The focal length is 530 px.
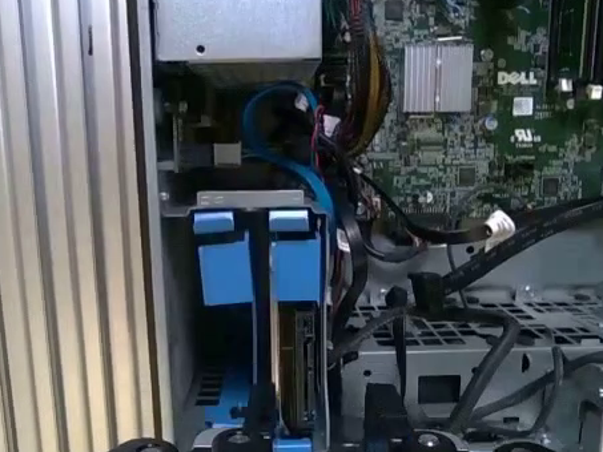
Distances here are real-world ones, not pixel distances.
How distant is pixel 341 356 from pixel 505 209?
161 mm

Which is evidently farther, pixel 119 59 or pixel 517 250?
pixel 119 59

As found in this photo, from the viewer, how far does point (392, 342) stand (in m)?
0.302

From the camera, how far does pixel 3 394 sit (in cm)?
38.2

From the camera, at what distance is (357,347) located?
29.5 cm

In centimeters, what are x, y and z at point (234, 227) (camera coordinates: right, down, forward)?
(-2.8, 0.1, 22.2)

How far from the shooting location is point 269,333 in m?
0.245

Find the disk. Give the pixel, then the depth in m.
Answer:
(300, 358), 0.234 m

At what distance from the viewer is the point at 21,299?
1.220ft

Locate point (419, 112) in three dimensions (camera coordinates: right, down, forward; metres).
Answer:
(0.077, -0.074, 0.348)

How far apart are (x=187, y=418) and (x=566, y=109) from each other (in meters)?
0.304

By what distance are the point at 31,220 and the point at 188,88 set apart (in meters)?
0.201

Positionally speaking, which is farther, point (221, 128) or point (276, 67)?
point (221, 128)

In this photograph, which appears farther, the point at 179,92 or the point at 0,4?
the point at 0,4

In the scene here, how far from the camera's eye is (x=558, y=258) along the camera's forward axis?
0.383 m

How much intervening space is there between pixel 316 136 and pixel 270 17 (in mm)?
72

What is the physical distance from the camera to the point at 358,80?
0.272 m

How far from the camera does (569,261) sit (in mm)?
384
